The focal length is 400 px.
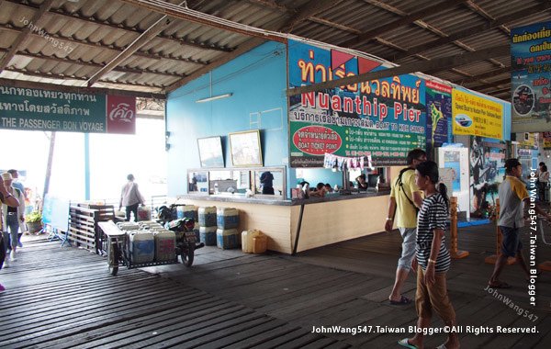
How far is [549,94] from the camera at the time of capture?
486cm

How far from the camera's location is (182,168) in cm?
1082

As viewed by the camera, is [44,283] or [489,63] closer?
[44,283]

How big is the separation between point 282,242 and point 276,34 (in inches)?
154

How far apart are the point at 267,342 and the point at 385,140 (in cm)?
715

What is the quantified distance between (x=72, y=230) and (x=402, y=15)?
8.48 meters

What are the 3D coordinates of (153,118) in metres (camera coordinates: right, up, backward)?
(-4.14, 1.89, -13.68)

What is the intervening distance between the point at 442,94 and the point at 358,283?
807 cm

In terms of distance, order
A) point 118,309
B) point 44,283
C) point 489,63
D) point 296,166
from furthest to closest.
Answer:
point 489,63, point 296,166, point 44,283, point 118,309

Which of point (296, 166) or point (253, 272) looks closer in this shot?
point (253, 272)

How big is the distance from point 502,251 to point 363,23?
5.41 m

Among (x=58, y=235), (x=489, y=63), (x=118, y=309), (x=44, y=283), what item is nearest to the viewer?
(x=118, y=309)

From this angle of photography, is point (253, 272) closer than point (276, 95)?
Yes

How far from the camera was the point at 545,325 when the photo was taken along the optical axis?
13.0 ft

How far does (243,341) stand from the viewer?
375 centimetres

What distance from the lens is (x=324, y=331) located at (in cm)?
394

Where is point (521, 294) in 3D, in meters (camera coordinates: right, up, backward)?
(3.02, -1.47, -4.94)

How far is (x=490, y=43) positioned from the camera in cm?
1022

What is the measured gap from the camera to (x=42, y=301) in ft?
16.5

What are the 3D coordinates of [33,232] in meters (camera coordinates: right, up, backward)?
(-6.38, -1.54, -10.59)

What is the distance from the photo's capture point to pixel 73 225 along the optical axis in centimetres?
895

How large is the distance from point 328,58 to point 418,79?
3.59m

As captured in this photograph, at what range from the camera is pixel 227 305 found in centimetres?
475
